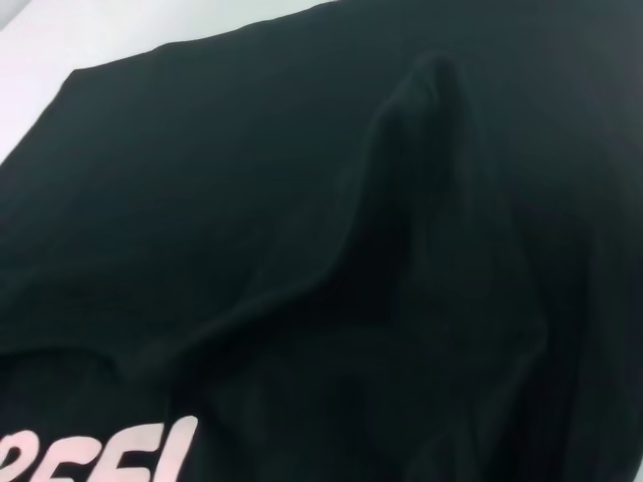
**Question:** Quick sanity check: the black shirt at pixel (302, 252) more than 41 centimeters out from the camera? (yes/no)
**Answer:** No

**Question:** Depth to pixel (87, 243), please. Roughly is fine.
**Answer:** Pixel (87, 243) sits about 41 centimeters away.

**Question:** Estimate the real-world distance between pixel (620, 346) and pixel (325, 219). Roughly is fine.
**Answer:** Approximately 16 centimeters.

